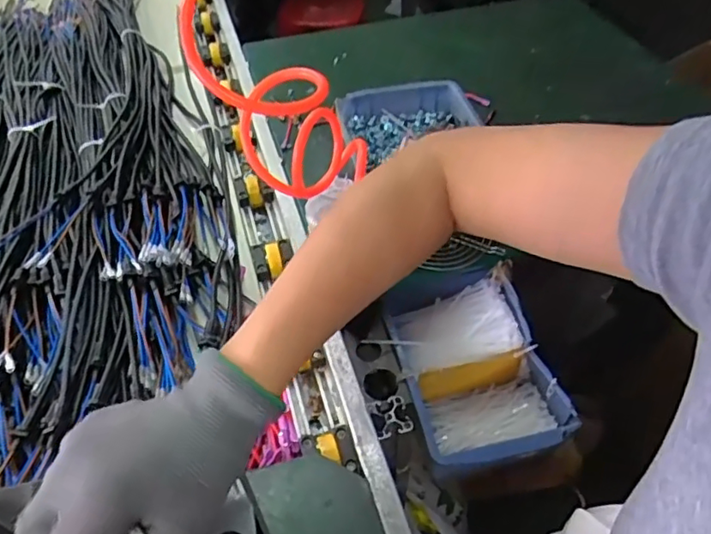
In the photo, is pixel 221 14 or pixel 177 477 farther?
pixel 221 14

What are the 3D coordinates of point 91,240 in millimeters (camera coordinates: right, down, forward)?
(-365, -36, 794)

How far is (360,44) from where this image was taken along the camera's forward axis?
1079 millimetres

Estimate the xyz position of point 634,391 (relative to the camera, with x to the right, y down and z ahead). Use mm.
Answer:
(610, 273, 1254)

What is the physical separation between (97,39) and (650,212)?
4.141ft

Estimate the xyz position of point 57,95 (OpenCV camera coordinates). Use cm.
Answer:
(-55.5, -31.8, 106.7)

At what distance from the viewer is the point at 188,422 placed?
0.298 meters

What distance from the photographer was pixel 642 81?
1010mm

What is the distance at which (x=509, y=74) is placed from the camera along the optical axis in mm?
1068

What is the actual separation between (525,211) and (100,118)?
91.9 centimetres

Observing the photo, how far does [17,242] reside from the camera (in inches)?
31.69

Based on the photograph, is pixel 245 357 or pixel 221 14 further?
pixel 221 14

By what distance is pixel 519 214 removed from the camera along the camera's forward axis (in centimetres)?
33.6

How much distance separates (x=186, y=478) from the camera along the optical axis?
29.0cm

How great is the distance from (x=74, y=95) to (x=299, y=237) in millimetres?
619

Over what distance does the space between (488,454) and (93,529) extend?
0.422 meters

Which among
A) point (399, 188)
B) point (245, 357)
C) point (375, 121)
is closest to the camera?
point (245, 357)

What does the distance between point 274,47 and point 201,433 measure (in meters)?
0.906

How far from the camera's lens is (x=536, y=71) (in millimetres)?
977

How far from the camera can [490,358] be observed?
0.660m

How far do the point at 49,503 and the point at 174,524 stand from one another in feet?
0.196

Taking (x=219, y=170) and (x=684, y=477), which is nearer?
(x=684, y=477)

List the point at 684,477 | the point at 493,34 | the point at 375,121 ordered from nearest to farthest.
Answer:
the point at 684,477
the point at 375,121
the point at 493,34
